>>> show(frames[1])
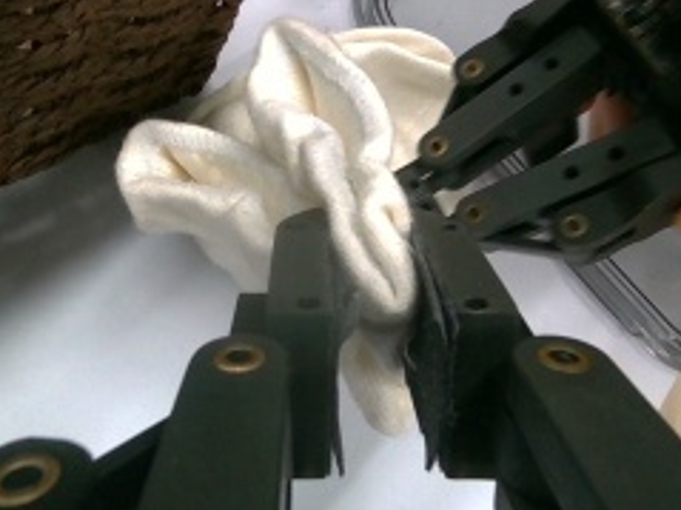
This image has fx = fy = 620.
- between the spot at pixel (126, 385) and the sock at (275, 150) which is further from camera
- the spot at pixel (126, 385)
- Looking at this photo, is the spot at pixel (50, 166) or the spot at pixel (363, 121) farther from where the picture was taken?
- the spot at pixel (50, 166)
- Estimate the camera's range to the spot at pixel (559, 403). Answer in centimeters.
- roughly 6 centimetres
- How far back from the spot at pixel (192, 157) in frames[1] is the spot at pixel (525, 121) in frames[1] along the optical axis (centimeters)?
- roughly 5 centimetres
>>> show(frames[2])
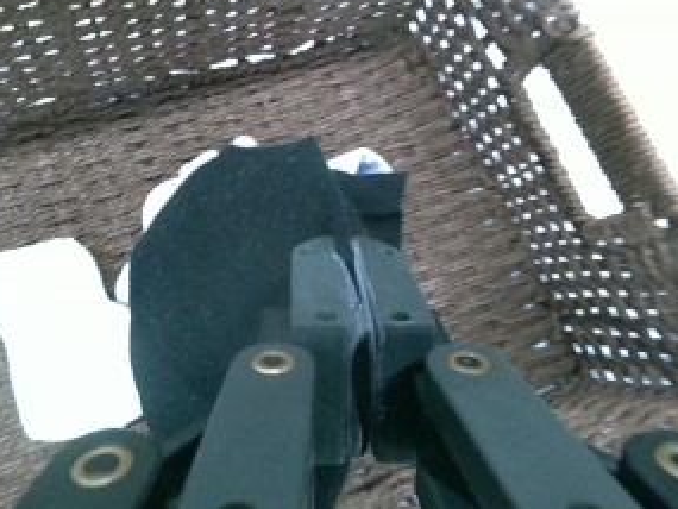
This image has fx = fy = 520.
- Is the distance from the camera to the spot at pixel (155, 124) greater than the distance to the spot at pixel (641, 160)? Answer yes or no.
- yes
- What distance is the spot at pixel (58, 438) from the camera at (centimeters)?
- roughly 23 centimetres
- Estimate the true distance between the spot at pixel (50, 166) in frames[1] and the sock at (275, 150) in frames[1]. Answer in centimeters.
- roughly 8 centimetres
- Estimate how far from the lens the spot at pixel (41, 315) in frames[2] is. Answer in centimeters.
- roughly 21 centimetres
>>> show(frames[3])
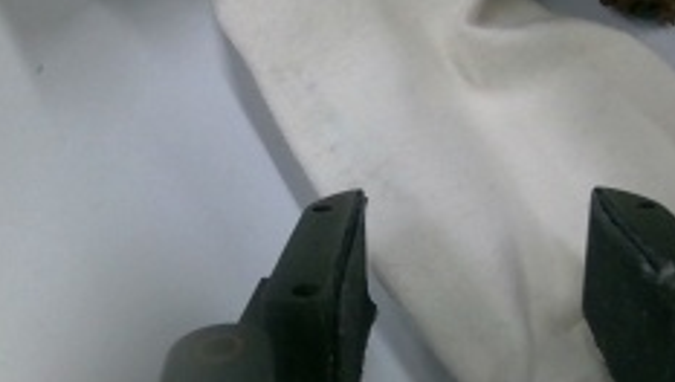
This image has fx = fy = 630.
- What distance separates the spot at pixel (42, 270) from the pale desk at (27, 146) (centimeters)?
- roughly 4 centimetres
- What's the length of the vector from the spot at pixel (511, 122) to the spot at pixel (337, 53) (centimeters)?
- roughly 4 centimetres
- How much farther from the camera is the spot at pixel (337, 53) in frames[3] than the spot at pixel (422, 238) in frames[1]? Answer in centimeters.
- 4 centimetres
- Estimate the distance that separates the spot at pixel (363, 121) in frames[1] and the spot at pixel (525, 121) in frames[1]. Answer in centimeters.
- roughly 7 centimetres
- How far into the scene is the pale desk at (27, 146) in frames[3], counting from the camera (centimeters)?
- roughly 17 centimetres
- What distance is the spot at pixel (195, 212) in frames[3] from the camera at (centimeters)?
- roughly 15 centimetres
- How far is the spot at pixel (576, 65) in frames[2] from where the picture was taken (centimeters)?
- roughly 23 centimetres
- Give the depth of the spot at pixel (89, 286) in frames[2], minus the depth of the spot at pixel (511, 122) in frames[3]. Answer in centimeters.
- 11 centimetres
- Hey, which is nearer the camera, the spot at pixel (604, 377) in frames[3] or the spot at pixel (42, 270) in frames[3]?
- the spot at pixel (604, 377) in frames[3]
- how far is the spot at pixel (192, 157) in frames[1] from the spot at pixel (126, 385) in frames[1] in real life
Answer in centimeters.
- roughly 7 centimetres
